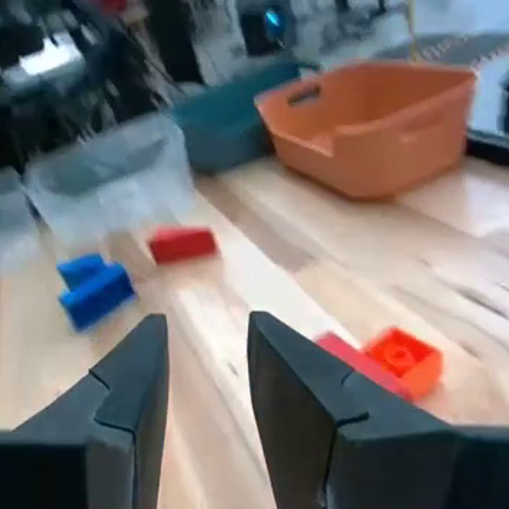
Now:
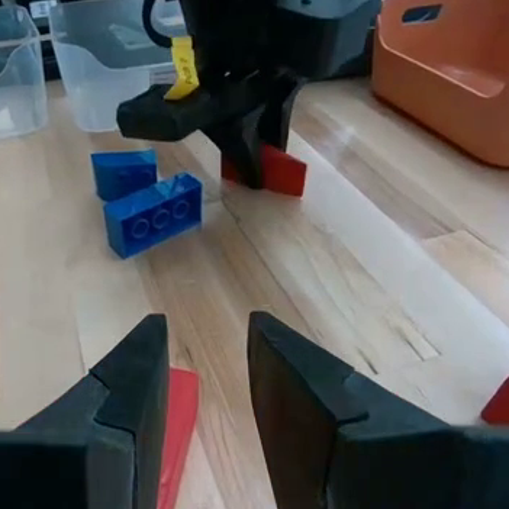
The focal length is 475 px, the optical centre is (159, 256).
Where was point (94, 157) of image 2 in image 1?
[59, 265]
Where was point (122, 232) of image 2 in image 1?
[71, 314]
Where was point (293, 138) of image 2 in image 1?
[216, 216]
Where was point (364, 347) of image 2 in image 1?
[231, 358]
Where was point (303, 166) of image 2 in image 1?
[209, 235]
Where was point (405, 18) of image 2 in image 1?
[292, 103]
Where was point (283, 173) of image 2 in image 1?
[193, 246]
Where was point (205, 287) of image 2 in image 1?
hidden
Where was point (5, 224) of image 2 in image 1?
[6, 326]
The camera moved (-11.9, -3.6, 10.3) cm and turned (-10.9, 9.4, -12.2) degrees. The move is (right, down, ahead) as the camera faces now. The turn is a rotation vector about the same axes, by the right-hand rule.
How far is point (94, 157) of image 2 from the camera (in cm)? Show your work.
In image 1: (59, 265)
Lens distortion: small
Without the rotation = (59, 265) rotated by (10.9, -9.4, 12.2) degrees = (-18, 141)
Disparity in x = -18 − 94 = -112 px
Pixels from centre = -18 − 159 = -177 px
Depth = (focal length × move right − pixels from centre × move ahead) / disparity = (475 × (-11.9) − (-177) × 10.3) / (-112) = (-5652.5 − (-1823.1)) / (-112) = -3829.4 / (-112) = 34.2 cm
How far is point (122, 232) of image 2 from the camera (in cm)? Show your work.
In image 1: (71, 314)
Lens distortion: small
Without the rotation = (71, 314) rotated by (10.9, -9.4, 12.2) degrees = (-13, 195)
Disparity in x = -13 − 122 = -135 px
Pixels from centre = -13 − 159 = -172 px
Depth = (focal length × move right − pixels from centre × move ahead) / disparity = (475 × (-11.9) − (-172) × 10.3) / (-135) = (-5652.5 − (-1771.6)) / (-135) = -3880.9 / (-135) = 28.7 cm
